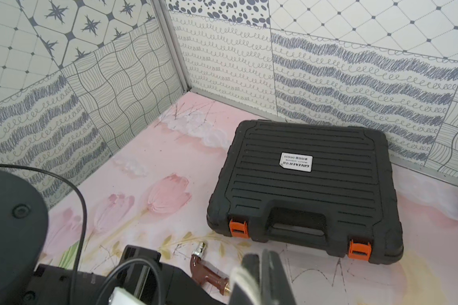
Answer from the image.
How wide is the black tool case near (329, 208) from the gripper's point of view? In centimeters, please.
35.8 cm.
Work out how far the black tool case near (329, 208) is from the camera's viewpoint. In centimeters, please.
51.0 cm.
